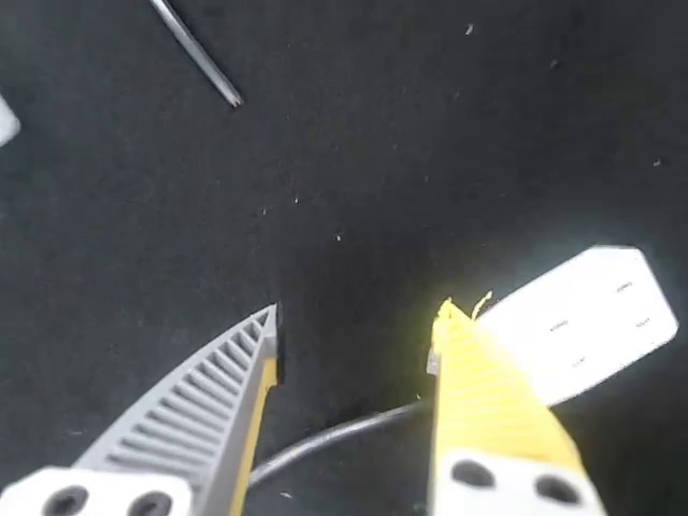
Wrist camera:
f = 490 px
| the white rectangular outlet socket block at (x=585, y=323)/the surface at (x=497, y=135) farther from lens | The surface at (x=497, y=135). |
| distance from the white rectangular outlet socket block at (x=585, y=323) to the surface at (x=628, y=253) | 2.3 cm. |
| the surface at (x=628, y=253) camera range | 13.6 cm. |
